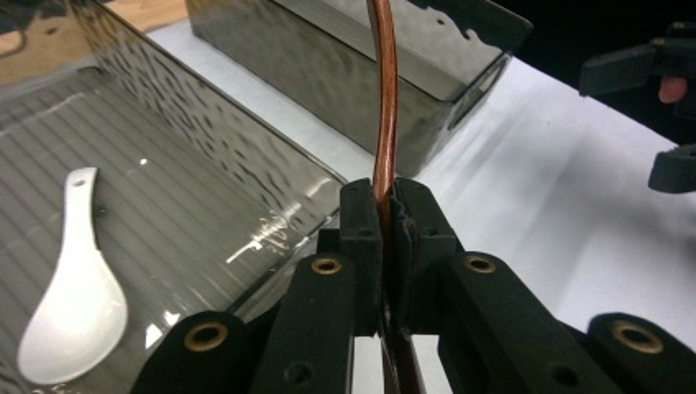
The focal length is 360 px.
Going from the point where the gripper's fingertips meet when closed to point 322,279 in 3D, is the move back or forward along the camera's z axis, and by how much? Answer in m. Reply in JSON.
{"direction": "back", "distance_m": 0.045}

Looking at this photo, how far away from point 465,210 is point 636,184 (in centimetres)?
17.5

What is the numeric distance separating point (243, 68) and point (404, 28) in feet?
0.548

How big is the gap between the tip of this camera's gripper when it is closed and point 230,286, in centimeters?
13.0

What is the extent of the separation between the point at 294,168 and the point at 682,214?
0.333 meters

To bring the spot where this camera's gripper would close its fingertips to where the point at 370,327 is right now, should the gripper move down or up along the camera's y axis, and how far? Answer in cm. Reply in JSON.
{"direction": "down", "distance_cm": 2.1}

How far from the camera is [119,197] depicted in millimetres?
227

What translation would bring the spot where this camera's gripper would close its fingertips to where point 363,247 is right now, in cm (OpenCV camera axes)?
(-0.6, 0.3, -3.5)

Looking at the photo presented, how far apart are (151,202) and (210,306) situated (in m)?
0.082

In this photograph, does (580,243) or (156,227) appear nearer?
(156,227)

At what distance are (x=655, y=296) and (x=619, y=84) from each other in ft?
0.496

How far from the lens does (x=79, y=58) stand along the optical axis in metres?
0.275

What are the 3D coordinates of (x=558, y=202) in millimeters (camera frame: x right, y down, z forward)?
(171, 4, 287)

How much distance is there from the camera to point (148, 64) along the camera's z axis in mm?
224

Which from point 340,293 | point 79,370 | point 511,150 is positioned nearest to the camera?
point 340,293

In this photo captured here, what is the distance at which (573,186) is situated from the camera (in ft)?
0.984

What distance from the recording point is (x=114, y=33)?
23.0cm

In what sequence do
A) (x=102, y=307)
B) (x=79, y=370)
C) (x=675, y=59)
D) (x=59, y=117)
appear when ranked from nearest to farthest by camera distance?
(x=79, y=370) < (x=102, y=307) < (x=675, y=59) < (x=59, y=117)

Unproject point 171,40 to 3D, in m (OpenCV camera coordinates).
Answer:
(-0.163, -0.145, 0.326)

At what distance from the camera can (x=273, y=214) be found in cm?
23.8

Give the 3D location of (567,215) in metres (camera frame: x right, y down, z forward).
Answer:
(0.173, 0.014, 0.280)

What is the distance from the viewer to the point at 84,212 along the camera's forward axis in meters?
0.201

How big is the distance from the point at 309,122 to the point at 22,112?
20.4 cm

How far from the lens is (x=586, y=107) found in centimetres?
36.6

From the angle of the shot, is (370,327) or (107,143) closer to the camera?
(370,327)

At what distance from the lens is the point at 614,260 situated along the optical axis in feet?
0.863

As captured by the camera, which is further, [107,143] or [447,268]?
[107,143]
